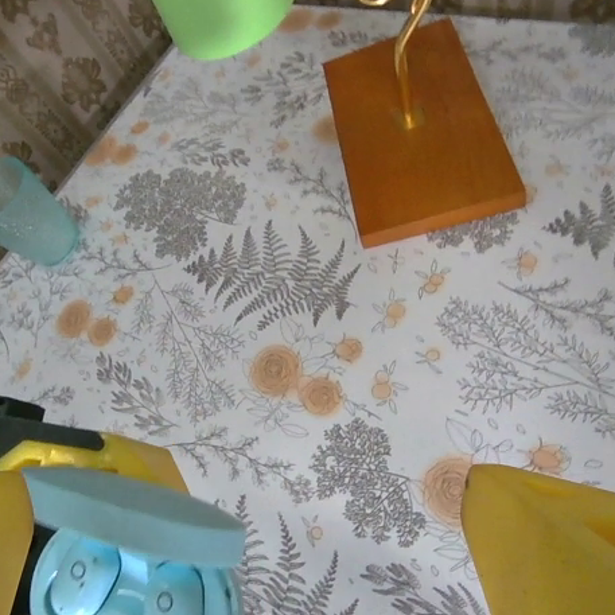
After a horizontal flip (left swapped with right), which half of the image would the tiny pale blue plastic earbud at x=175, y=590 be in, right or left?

right

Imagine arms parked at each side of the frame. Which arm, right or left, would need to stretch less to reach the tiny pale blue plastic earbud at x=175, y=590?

left

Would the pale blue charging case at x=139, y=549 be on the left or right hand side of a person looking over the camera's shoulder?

left

